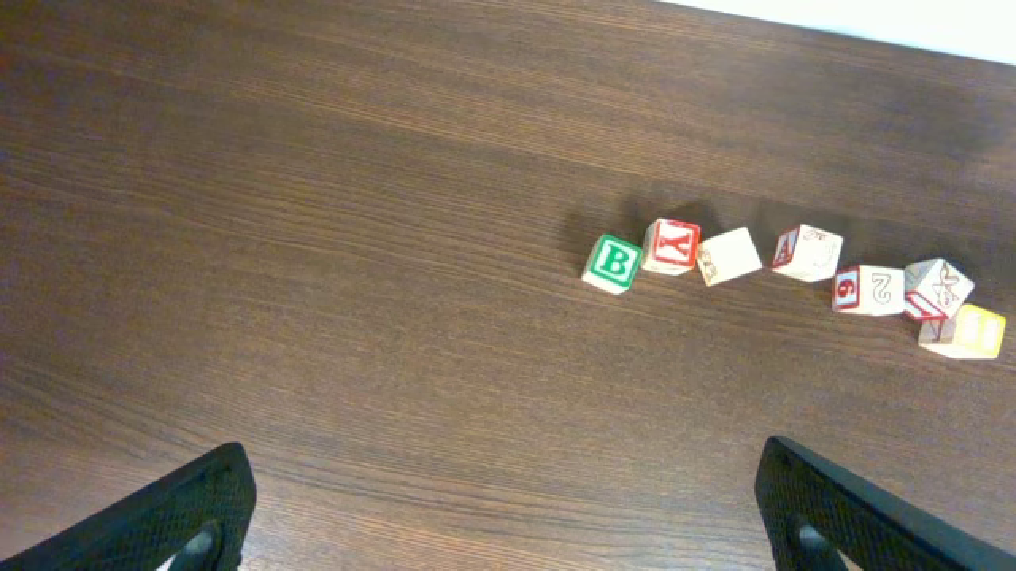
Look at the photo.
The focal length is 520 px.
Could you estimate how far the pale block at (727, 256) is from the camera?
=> 35.1 cm, roughly.
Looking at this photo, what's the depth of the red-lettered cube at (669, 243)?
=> Estimated at 35.1 cm.
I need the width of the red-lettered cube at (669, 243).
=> Approximately 3.6 cm.
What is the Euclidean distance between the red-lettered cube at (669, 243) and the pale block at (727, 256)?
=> Around 4.1 cm, point to point.
